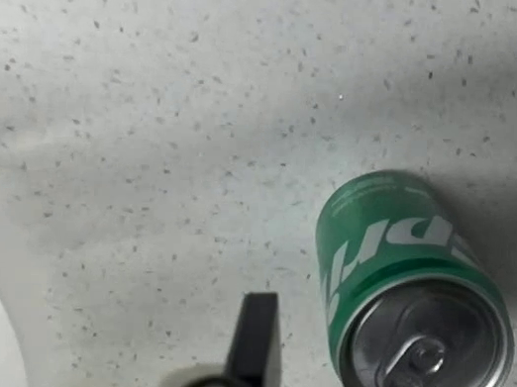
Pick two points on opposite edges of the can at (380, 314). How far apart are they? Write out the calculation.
Actual size ≈ 5.2 cm
Opposite edges: (328, 346), (475, 258)
Size in the image = √((475 − 328)² + (346 − 258)²) = 171 px
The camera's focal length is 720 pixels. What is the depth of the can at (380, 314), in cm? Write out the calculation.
Distance from the camera = focal length × actual size / size in the image = 720 × 5.2 / 171 = 21.9 cm
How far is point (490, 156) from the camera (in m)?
0.305
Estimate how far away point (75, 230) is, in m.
0.303
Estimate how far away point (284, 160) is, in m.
0.299
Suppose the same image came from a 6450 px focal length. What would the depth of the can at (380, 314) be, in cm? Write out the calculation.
Distance from the camera = focal length × actual size / size in the image = 6450 × 5.2 / 171 = 196.1 cm
